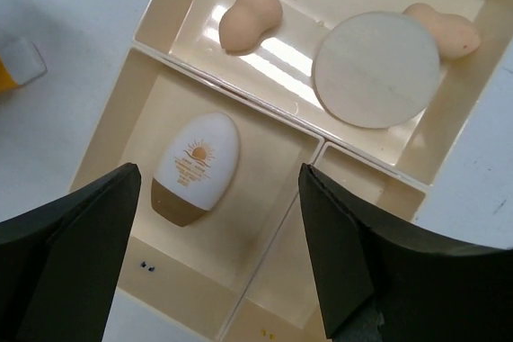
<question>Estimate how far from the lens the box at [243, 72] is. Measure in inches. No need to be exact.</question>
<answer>12 inches</answer>
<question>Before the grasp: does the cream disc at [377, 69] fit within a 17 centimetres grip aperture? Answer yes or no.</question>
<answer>yes</answer>
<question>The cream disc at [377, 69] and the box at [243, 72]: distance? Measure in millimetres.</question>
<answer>107 millimetres</answer>
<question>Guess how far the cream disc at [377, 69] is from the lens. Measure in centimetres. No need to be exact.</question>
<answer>26 centimetres</answer>
